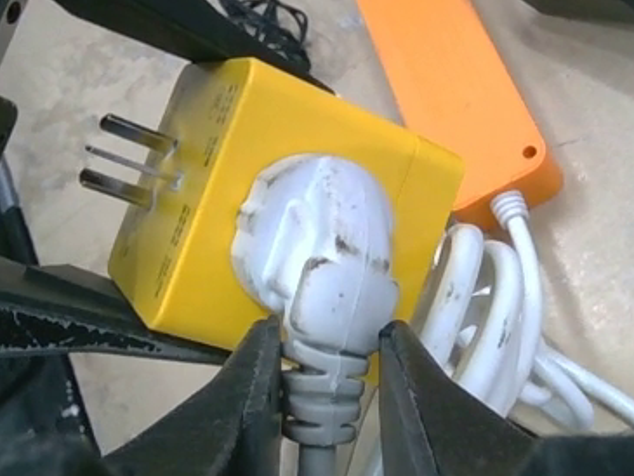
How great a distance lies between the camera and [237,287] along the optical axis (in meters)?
0.157

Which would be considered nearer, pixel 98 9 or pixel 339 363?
pixel 339 363

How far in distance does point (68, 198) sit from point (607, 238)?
34.2 centimetres

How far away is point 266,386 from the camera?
0.102 metres

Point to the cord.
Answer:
(322, 468)

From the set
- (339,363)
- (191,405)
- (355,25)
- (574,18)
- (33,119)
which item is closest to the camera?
(191,405)

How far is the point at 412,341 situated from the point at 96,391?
337 mm

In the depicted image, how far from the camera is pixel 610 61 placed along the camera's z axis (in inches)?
12.69

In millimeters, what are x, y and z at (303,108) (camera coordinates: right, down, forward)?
(-3, -27, 157)

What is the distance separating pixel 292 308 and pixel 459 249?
0.164 feet

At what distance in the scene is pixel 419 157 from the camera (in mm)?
173

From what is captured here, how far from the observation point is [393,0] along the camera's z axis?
36.7 cm

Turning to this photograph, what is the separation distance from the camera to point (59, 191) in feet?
1.651

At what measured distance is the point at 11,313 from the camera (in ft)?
0.498

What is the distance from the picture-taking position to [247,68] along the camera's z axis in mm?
153

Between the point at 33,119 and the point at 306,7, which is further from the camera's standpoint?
the point at 33,119

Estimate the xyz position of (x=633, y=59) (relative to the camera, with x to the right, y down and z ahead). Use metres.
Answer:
(0.137, -0.077, 0.317)

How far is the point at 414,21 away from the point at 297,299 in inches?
9.90
